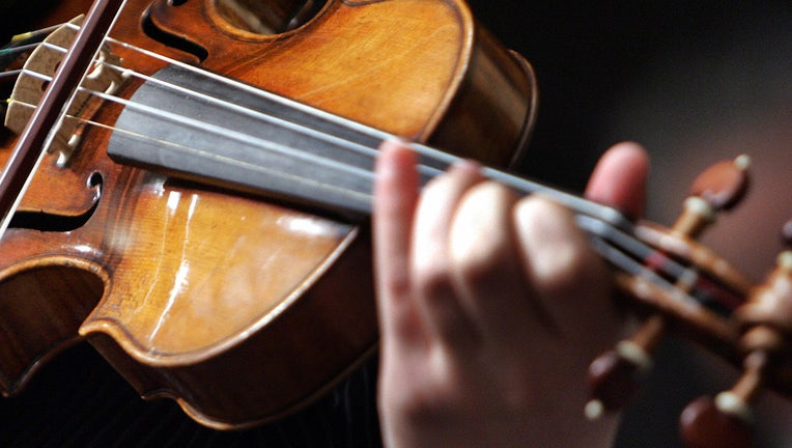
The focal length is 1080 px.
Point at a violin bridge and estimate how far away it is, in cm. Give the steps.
Location: (81, 98)
Endpoints: (47, 149), (82, 17)
Size in the image = √((82 - 47)² + (149 - 17)²) = 137 px
True size ≈ 4.1 cm
Distance from the camera = focal length × true size / size in the image = 1080 × 4.1 / 137 = 32.3 cm
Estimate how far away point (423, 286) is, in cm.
19.4
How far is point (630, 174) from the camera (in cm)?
23.4
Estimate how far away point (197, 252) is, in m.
0.256
